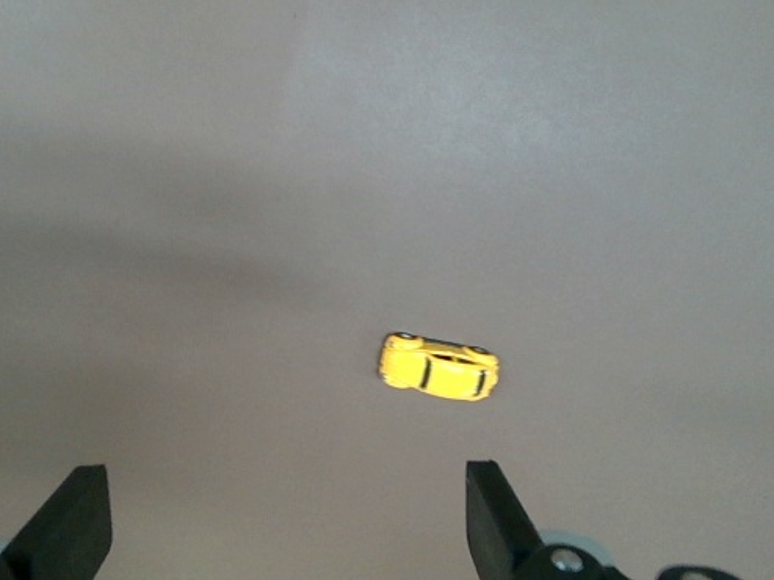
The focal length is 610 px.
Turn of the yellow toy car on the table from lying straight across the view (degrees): 7 degrees
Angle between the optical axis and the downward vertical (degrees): 16 degrees
